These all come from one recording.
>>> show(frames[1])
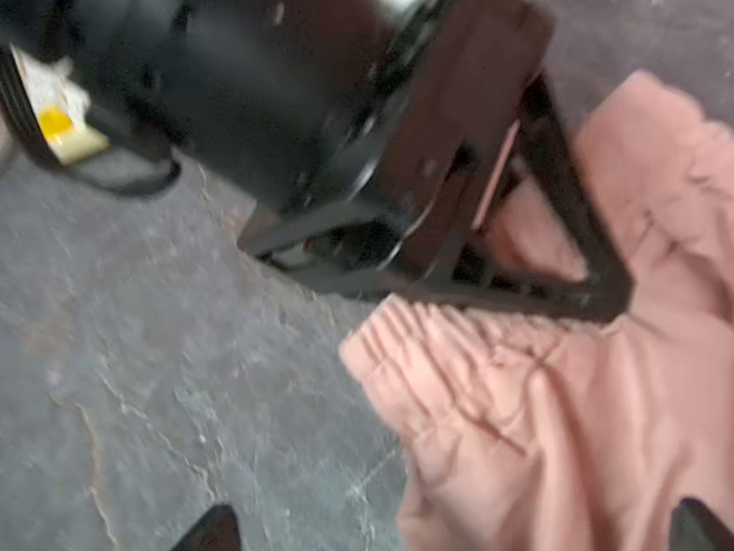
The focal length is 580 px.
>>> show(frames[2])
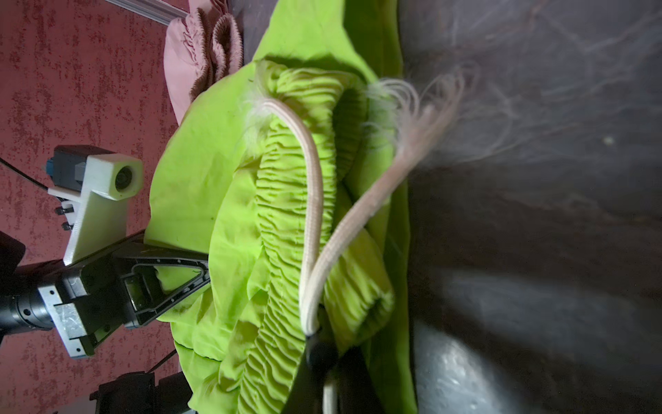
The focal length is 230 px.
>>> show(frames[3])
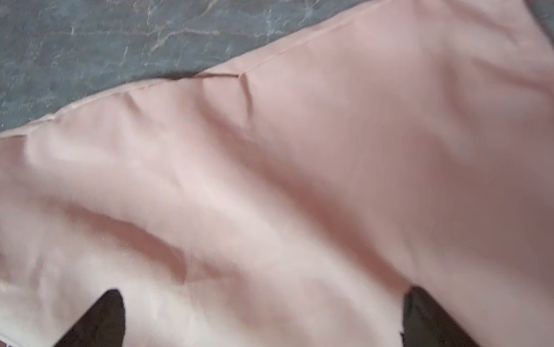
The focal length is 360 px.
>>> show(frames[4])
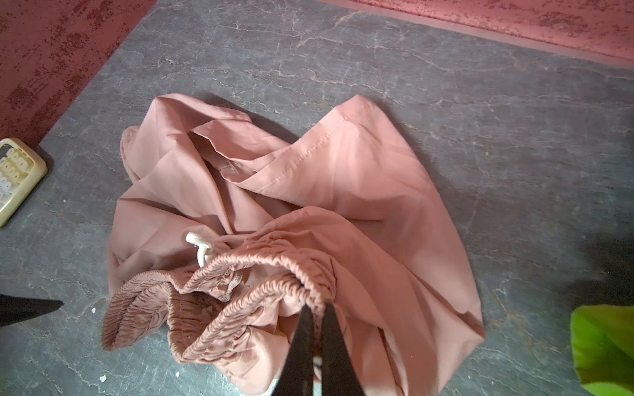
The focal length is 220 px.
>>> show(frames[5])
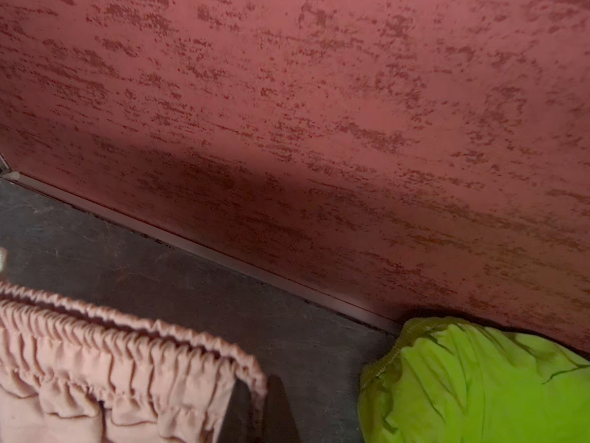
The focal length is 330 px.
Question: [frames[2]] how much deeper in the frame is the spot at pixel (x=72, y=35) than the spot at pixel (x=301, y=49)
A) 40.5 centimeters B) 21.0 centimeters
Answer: A

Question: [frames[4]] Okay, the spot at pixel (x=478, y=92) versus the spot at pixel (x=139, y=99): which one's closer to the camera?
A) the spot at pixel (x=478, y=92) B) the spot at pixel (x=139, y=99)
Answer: A

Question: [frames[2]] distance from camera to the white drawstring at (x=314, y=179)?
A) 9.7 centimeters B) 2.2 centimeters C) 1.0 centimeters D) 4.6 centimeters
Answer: A

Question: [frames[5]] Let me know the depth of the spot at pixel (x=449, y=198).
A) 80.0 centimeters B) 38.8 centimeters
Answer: B

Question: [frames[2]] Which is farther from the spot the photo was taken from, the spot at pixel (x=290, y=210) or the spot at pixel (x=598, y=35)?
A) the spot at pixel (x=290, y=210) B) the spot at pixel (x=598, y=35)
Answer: A

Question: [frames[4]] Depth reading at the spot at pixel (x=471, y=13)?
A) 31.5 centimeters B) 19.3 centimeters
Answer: A

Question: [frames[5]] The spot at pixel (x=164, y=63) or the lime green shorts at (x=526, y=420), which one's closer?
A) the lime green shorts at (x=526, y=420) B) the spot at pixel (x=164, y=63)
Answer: B

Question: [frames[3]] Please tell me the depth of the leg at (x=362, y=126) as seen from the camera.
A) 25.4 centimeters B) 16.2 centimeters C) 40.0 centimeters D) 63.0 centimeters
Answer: A

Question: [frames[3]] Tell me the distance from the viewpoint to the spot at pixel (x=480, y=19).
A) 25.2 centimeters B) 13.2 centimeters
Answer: A

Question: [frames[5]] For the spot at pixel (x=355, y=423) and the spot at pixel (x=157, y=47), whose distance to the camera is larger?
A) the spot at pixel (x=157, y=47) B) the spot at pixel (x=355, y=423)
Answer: B

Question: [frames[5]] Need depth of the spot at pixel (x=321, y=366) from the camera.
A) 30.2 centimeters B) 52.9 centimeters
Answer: B

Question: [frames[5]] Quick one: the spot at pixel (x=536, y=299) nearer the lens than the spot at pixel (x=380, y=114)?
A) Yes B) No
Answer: B

